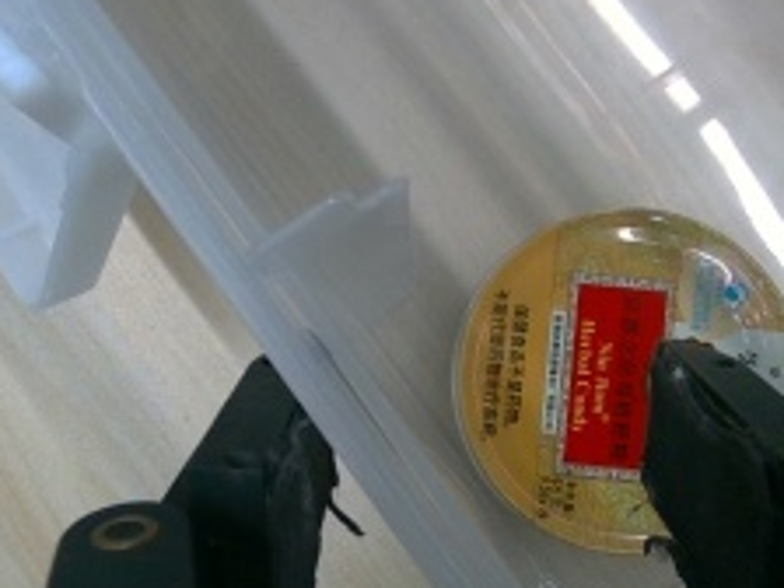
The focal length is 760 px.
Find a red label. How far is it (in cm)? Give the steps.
Location: (621, 309)
Endpoints: (603, 465), (622, 288)
Apparent size = √((622 - 603)² + (465 - 288)²) = 178 px
Actual size ≈ 3.6 cm
Distance from the camera = focal length × actual size / apparent size = 760 × 3.6 / 178 = 15.4 cm
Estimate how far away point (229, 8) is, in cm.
18.2
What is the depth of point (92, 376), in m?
0.178
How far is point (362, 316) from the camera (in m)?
0.178
